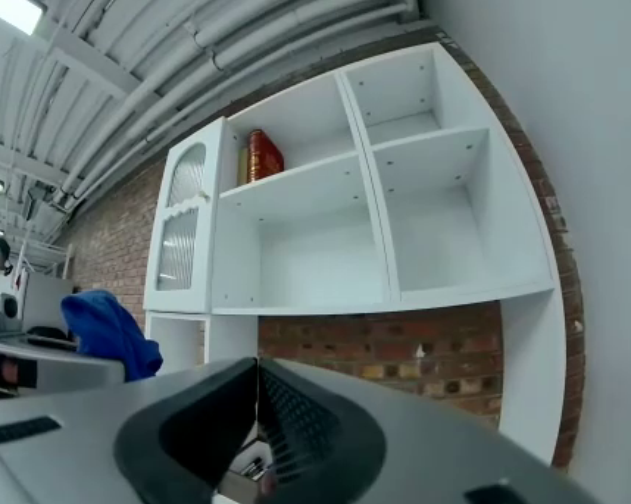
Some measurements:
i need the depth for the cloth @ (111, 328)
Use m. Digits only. 0.113
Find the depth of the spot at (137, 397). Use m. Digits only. 0.046
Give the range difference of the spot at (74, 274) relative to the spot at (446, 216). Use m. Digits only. 1.047
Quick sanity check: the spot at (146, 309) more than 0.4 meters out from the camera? Yes
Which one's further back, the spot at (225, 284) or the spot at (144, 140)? spot at (144, 140)
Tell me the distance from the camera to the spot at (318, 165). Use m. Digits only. 0.491
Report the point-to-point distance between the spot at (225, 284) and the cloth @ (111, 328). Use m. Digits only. 0.458
